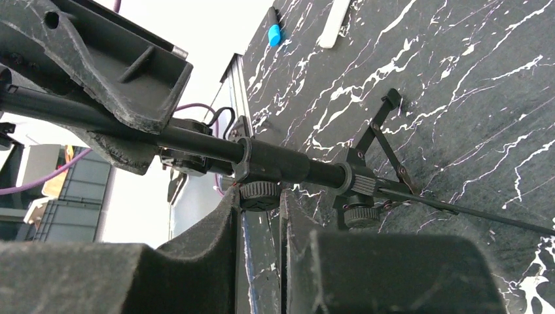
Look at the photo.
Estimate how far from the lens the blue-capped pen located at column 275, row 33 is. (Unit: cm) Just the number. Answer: 50.4
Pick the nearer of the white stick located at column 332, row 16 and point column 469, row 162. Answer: point column 469, row 162
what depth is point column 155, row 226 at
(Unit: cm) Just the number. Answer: 103.4
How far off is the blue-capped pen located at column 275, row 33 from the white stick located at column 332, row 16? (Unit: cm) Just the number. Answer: 16.1
